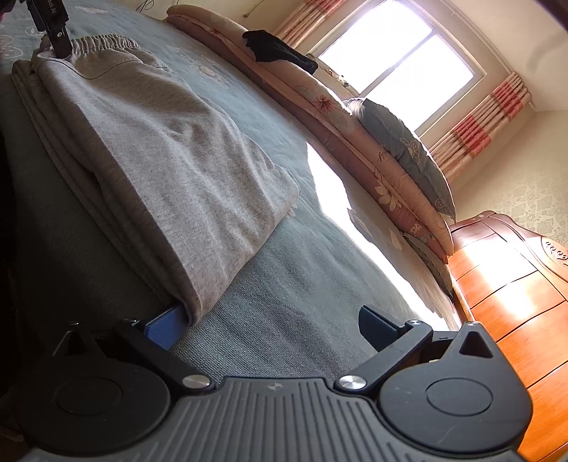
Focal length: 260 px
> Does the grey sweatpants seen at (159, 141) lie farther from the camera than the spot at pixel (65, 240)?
yes
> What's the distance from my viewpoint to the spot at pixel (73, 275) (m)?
roughly 0.115 metres
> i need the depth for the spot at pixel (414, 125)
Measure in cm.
roughly 231.5 centimetres
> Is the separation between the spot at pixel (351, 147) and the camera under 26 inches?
no
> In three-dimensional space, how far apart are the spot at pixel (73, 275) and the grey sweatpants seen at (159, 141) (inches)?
roughly 4.3 inches
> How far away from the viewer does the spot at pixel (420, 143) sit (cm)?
roughly 101.9 centimetres
